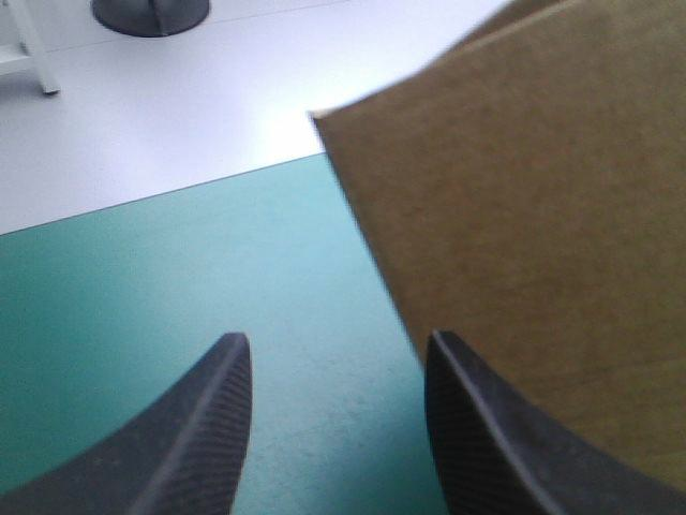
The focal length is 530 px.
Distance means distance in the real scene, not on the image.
The Euclidean distance from pixel x=148, y=314 to pixel x=144, y=379 measures 6.4cm.
Relative to the camera, pixel x=61, y=351 sits at a depth of 47.5cm.
From the viewpoint of this photo, pixel x=148, y=314 is 50.7cm away.
